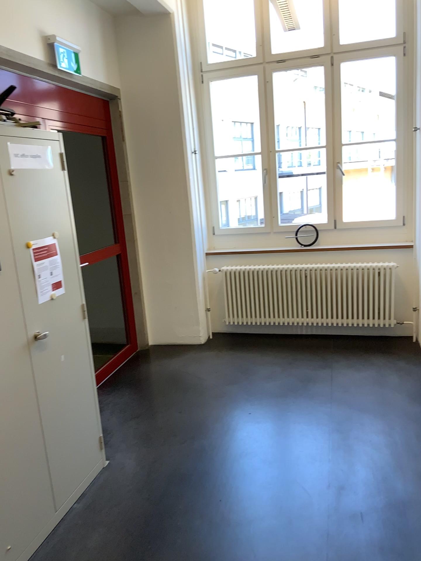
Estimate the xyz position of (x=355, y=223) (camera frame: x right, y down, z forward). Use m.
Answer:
(1.44, -0.50, 4.61)

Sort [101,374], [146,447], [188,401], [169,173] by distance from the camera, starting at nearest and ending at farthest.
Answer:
[146,447], [188,401], [101,374], [169,173]

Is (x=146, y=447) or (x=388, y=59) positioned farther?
(x=388, y=59)

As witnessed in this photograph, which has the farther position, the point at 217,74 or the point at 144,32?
the point at 217,74

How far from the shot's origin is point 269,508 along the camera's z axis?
2.28 meters

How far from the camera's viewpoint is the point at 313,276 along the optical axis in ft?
14.7

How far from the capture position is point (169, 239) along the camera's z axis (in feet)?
14.7

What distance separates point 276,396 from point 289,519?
125 cm

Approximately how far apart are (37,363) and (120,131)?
8.93 ft

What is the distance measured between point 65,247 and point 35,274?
0.95 feet

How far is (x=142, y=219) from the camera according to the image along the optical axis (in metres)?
4.54

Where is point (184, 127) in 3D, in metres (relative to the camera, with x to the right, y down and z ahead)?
(-0.23, -1.34, 4.26)

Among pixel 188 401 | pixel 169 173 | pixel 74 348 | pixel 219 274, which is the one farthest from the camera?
pixel 219 274

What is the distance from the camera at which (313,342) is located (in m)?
4.49

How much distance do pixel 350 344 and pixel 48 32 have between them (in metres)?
3.53

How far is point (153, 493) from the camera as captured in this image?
245 cm

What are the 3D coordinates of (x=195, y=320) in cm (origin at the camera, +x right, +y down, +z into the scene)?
(-14, 45, 463)

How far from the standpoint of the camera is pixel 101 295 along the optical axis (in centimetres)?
467

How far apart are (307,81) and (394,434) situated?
3.26 metres

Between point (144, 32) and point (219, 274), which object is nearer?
point (144, 32)

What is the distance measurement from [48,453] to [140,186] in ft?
9.23

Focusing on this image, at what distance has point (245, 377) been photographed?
150 inches

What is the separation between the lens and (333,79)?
4293mm
